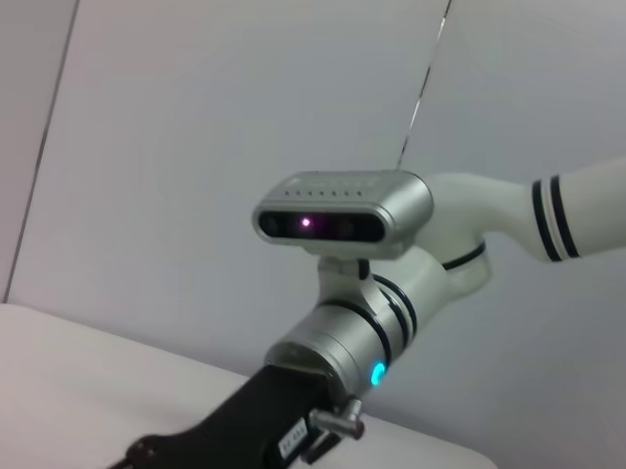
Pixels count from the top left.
please estimate depth for pixel (33, 192)
Round it. Don't use digits.
Answer: Seventy-five centimetres
Depth of pixel (464, 338) from the viewer? Round it. Don't use digits.
Answer: Seventy-four centimetres
Find the distance between pixel (120, 287) and pixel (320, 13). Round it. Don't use digits.
Answer: Thirty-eight centimetres
Tell me how far into the scene pixel (461, 331) sits, measured from the camera. Round it. Don't use digits.
Answer: Seventy-four centimetres
Guess how far pixel (502, 63) is from the lens. Round it. Don't use digits.
Answer: Seventy-one centimetres
Guess how far pixel (315, 4) is from the lens. Round it. Don't use digits.
Answer: Seventy-three centimetres
How far does the camera sit from pixel (320, 13)? Round it. Don't use digits.
Answer: Seventy-three centimetres
